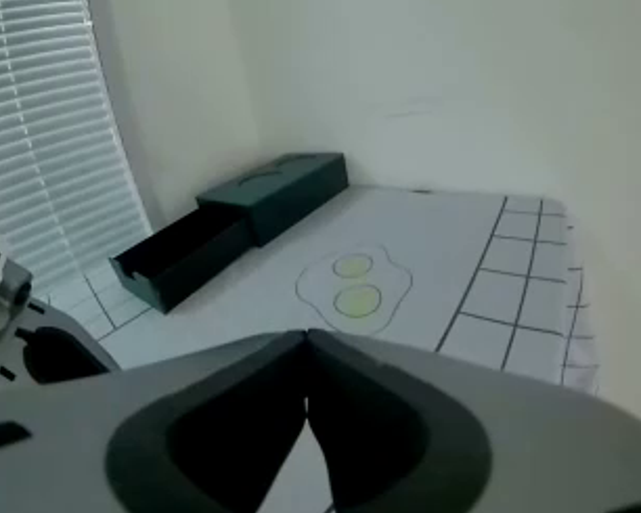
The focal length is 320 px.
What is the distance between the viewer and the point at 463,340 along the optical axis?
24.9 cm

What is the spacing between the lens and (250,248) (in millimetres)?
452

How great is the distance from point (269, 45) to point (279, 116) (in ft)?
0.491

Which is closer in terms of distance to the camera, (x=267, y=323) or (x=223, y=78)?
(x=267, y=323)

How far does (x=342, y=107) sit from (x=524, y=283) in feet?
1.322

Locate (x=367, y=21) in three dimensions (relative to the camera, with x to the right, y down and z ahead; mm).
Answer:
(77, -355, 396)

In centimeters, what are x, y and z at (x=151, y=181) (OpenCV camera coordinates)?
(-31.9, -13.2, 54.0)

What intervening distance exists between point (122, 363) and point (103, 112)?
42.8 cm

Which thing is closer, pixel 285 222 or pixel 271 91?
pixel 285 222

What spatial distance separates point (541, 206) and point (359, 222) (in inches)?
9.98

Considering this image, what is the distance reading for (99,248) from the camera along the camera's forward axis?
509mm

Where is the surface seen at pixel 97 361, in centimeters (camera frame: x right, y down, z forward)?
(-17.0, 8.9, 21.9)

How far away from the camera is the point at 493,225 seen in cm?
37.0

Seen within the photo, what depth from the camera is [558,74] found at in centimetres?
29.4

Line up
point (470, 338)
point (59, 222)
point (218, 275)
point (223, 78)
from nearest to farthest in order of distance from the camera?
point (470, 338) → point (218, 275) → point (59, 222) → point (223, 78)

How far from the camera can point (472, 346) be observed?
240 millimetres

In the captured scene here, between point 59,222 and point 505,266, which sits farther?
point 59,222

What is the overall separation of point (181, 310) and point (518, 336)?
13.39 inches

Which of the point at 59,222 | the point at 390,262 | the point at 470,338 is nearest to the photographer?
the point at 470,338

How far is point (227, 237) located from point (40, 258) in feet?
1.155

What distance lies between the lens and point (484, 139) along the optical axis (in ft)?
1.305

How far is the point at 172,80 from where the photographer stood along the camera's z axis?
1.680 feet

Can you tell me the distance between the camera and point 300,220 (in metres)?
0.504
